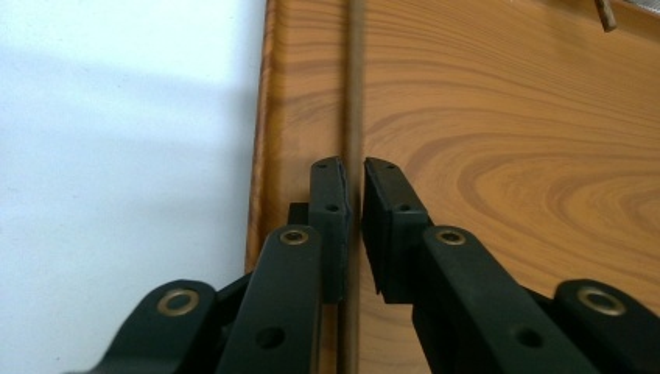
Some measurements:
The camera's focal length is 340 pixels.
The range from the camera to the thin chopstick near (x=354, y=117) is 0.120 metres.
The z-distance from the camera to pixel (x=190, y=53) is 0.113 metres.
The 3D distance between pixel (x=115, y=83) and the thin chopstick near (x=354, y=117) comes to 0.076 metres.
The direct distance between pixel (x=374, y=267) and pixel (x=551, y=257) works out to 0.092 metres.
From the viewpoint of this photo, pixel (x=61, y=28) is 0.099 metres away.
